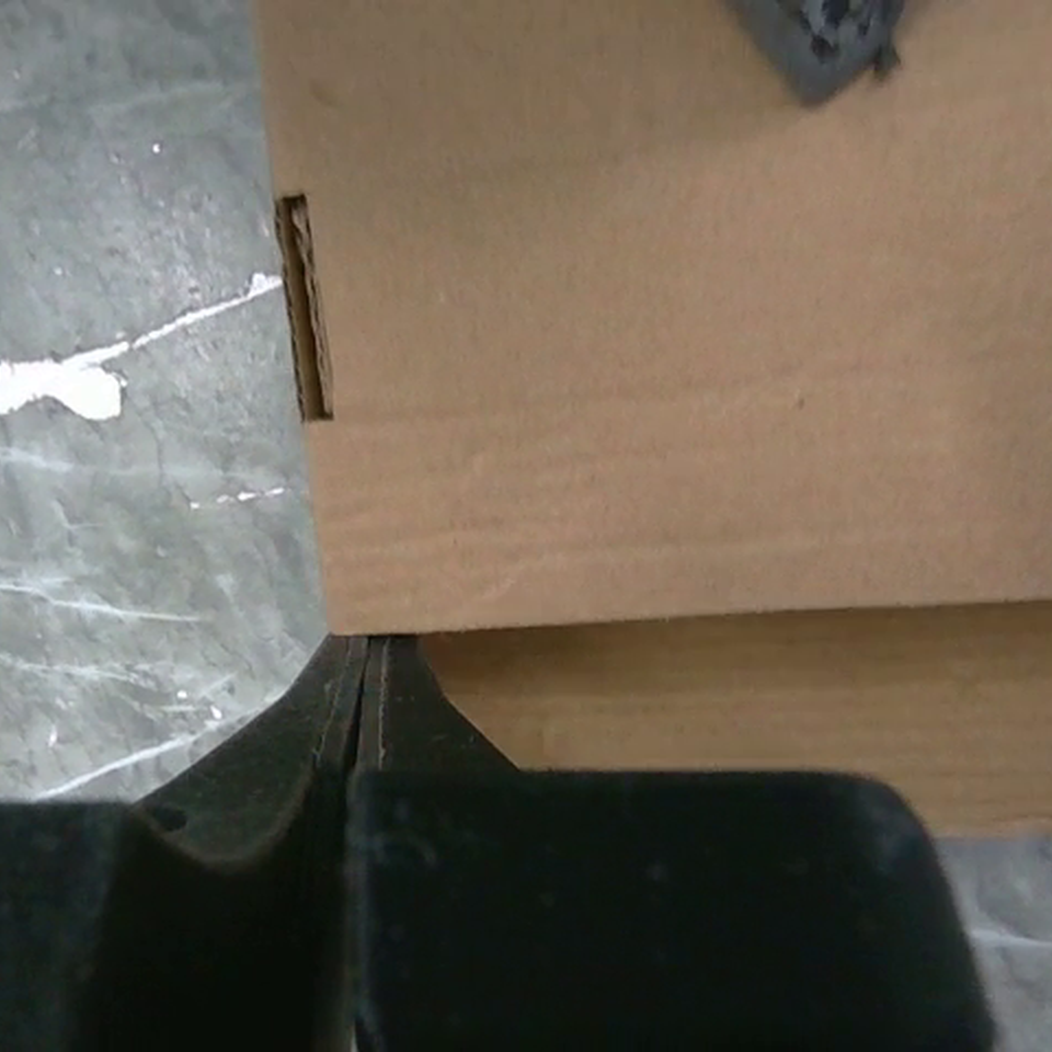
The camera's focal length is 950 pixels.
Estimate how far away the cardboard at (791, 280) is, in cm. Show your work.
Actual size ≈ 6.3 cm
Edges: (791, 99), (791, 608)
Apparent size = 608 - 99 = 509 px
Depth = focal length * actual size / apparent size = 950 * 6.3 / 509 = 11.8 cm
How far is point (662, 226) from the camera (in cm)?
11.8
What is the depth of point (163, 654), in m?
0.198
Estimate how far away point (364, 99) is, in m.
0.121
